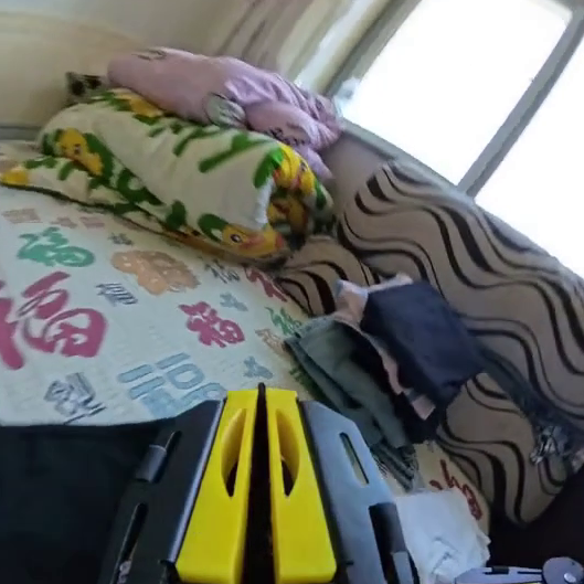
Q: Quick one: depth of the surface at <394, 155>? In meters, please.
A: About 1.106 m
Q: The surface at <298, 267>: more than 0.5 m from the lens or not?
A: Yes
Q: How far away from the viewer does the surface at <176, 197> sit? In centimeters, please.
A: About 80.3 cm
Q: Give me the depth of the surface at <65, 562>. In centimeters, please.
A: About 14.7 cm
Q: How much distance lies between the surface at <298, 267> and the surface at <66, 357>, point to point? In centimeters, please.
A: About 73.2 cm
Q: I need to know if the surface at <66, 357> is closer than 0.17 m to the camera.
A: No
